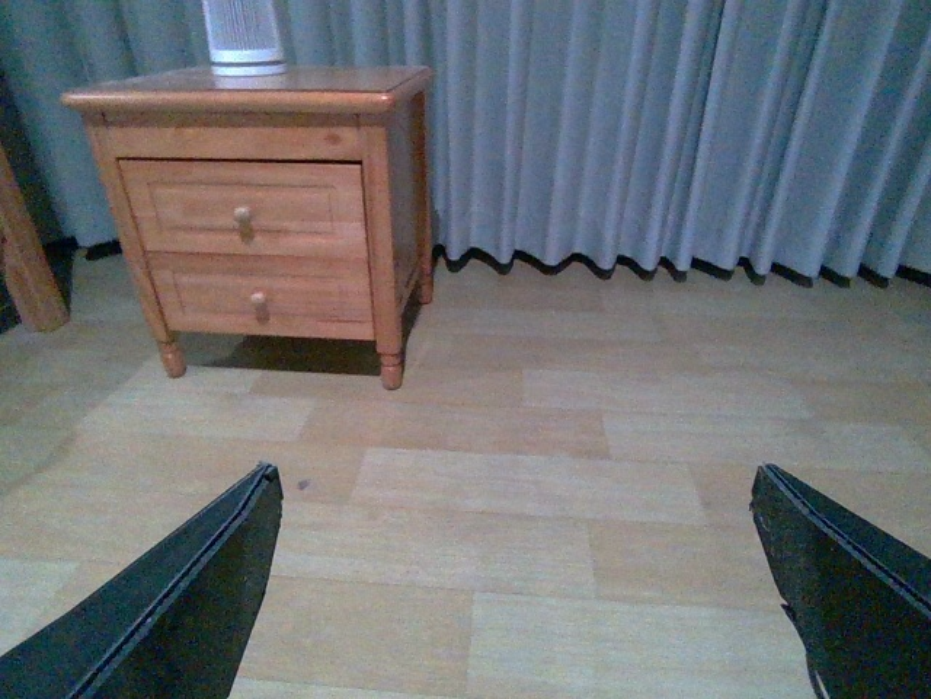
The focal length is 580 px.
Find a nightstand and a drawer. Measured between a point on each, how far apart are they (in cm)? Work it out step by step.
Nightstand: pixel (269, 203), depth ≈ 87.2 cm
Drawer: pixel (221, 207), depth ≈ 88.0 cm
Offset in the image plane ≈ 7.7 cm
Depth offset = 88.0 - 87.2 = 0.8 cm
Distance = √(offset in the image plane² + depth offset²) = √(7.7² + 0.8²) = 7.7 cm
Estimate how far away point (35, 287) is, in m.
1.21
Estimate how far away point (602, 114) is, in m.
1.29
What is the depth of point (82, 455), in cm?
91.3
